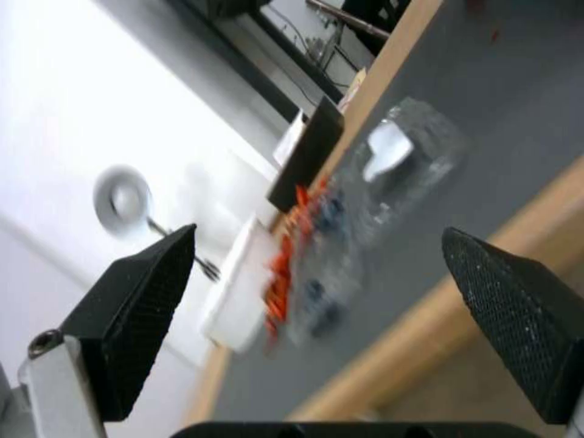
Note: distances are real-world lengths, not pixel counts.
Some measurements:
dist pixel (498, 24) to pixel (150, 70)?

~913mm.

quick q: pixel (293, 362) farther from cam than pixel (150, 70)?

No.

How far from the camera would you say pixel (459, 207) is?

~218mm.

